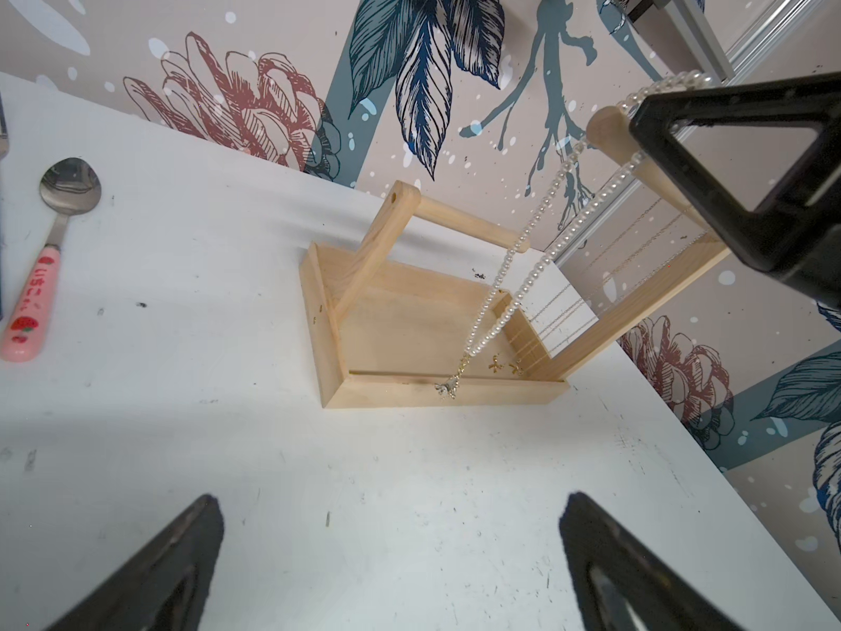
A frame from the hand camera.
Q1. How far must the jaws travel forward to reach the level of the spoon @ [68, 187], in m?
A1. 0.221

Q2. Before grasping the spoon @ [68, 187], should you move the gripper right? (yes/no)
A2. no

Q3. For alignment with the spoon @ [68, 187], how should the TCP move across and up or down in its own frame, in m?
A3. 0.249 to the left; 0.043 up

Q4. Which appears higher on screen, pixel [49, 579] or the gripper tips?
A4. the gripper tips

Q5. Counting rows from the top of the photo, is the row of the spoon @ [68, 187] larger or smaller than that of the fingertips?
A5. smaller

